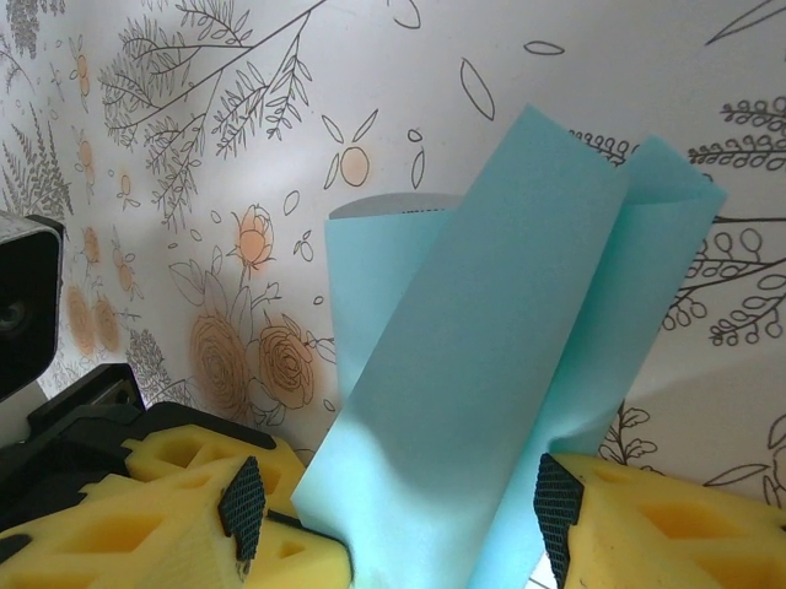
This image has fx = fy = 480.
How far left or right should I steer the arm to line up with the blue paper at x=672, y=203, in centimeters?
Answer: Right by 3.9 cm
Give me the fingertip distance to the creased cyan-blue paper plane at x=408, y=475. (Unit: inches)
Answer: 0.2 in
